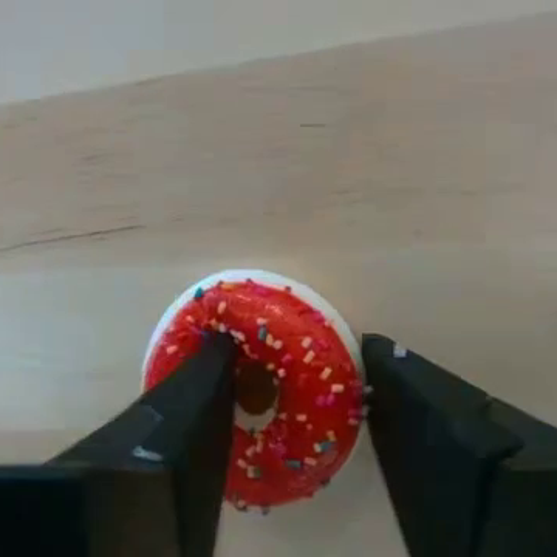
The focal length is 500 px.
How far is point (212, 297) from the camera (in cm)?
10.3
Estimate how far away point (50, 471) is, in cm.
3.5
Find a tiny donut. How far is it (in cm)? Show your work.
Location: (299, 364)
Edges: (194, 287), (332, 474)
Apparent span = √((332 - 194)² + (474 - 287)²) = 232 px
True span ≈ 4.6 cm
Depth = focal length · true span / apparent span = 500 · 4.6 / 232 = 9.9 cm
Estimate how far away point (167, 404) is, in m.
0.073
